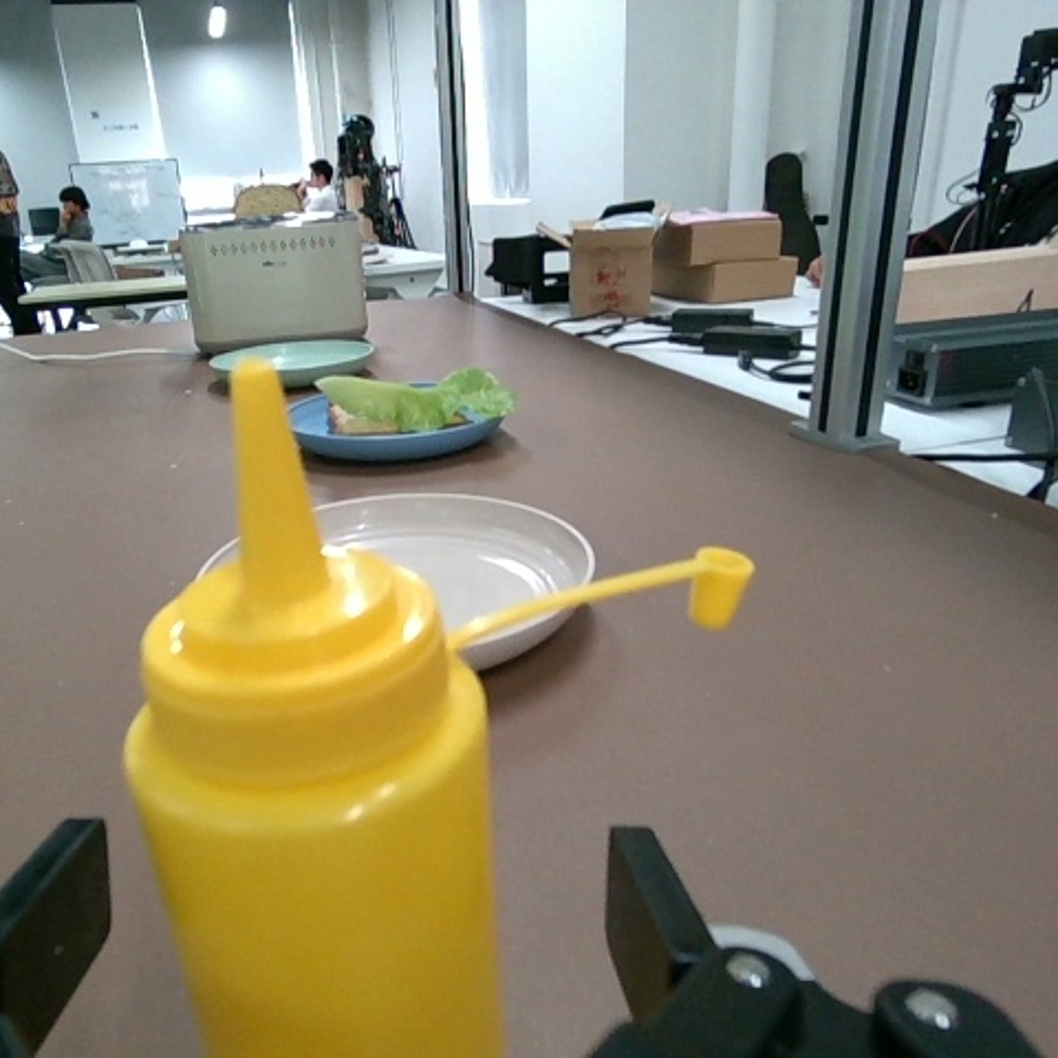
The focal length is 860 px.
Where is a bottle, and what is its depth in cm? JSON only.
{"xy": [311, 818], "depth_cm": 9.4}
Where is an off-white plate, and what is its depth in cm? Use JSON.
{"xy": [448, 563], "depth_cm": 47.2}
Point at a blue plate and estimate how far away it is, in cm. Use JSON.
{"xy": [378, 448], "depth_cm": 65.7}
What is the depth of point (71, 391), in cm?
104.2
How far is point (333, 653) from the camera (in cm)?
9.7
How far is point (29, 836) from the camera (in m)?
0.29
